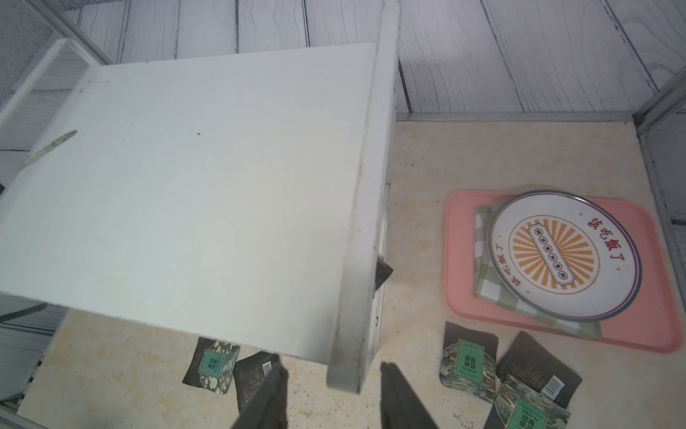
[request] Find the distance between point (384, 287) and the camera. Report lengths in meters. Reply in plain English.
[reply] Point (384, 287) has a depth from the camera of 0.430 meters.
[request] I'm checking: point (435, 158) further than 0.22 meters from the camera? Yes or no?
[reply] Yes.
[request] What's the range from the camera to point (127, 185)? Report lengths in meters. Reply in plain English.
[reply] The depth of point (127, 185) is 0.166 meters.
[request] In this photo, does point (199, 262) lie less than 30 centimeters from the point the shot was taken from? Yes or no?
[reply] Yes.
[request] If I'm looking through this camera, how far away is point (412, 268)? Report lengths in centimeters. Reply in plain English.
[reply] The range from the camera to point (412, 268) is 43.9 centimeters.
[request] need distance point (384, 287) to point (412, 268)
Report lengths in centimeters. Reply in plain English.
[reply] Taking depth into account, point (384, 287) and point (412, 268) are 6.0 centimeters apart.
